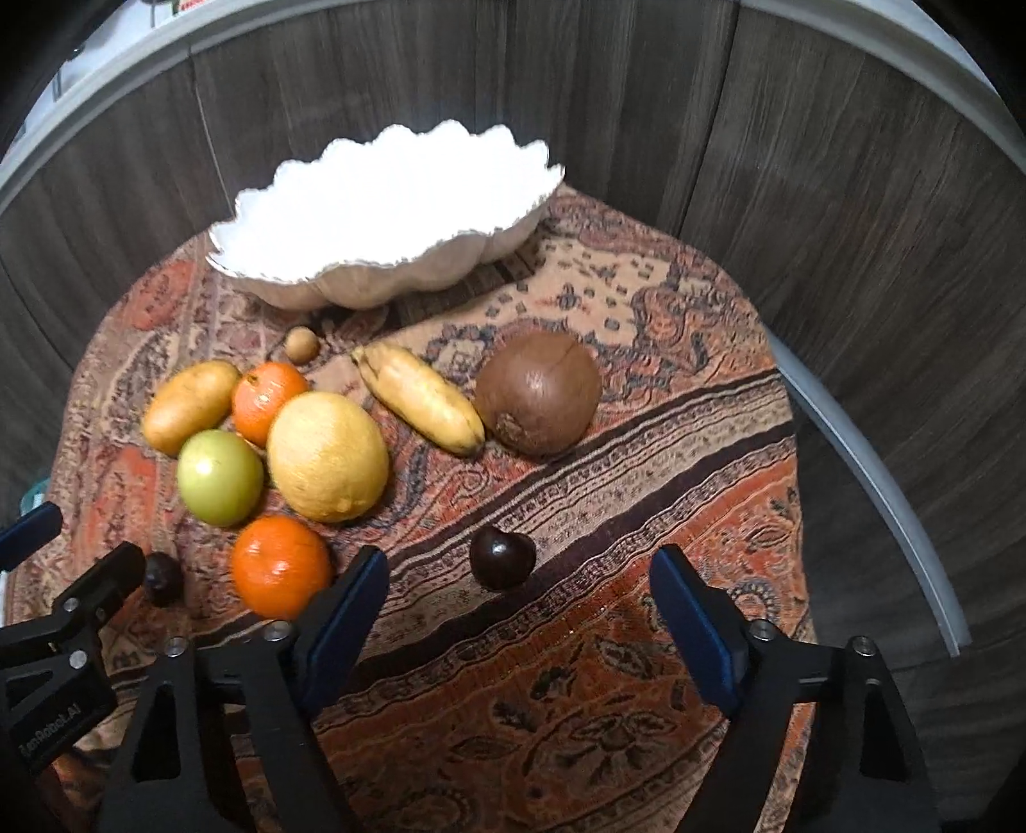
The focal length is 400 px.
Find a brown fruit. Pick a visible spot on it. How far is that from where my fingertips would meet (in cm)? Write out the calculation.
Where the fingertips would meet: at (522, 549), depth ~ 12.9 cm
Brown fruit: at (539, 389), depth ~ 16.4 cm
Forward = object depth - fingertip depth = 16.4 - 12.9 = 3.5 cm
Right of the fingertips ~ 0.7 cm
Down from the fingertips ~ -5.8 cm
Straight-line distance = sqrt(forward**2 + right**2 + down**2) = sqrt(3.5**2 + 0.7**2 + (-5.8)**2) = 6.8 cm
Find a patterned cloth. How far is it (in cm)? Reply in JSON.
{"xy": [546, 704], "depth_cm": 13.4}
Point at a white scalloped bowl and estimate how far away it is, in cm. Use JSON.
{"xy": [358, 227], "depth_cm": 30.4}
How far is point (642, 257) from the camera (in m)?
0.293
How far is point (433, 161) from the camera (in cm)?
32.4
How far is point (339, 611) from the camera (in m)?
0.077
